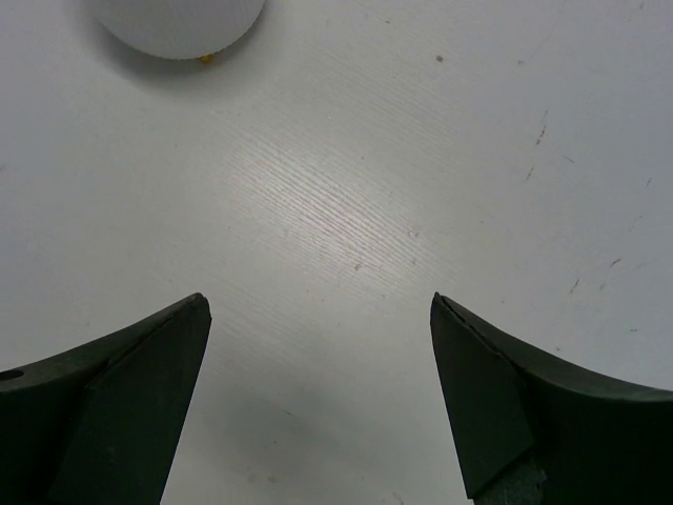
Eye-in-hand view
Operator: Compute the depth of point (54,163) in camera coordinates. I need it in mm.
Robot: 331
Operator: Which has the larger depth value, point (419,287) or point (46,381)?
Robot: point (419,287)
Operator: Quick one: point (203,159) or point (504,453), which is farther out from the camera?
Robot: point (203,159)
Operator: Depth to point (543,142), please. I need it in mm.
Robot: 358
